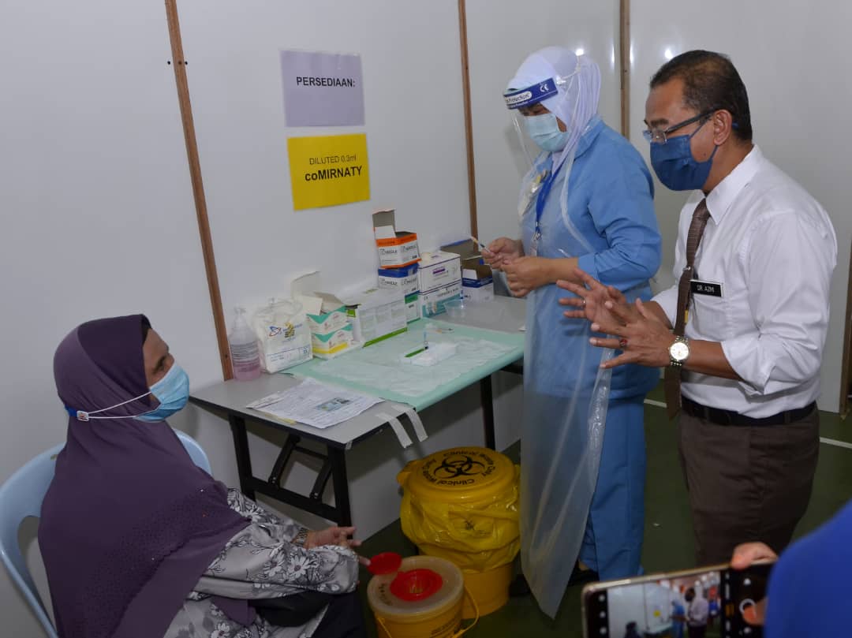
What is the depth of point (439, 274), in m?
2.74
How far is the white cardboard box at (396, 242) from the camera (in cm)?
264.8
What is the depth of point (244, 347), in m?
2.20
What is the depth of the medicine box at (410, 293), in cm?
263.5
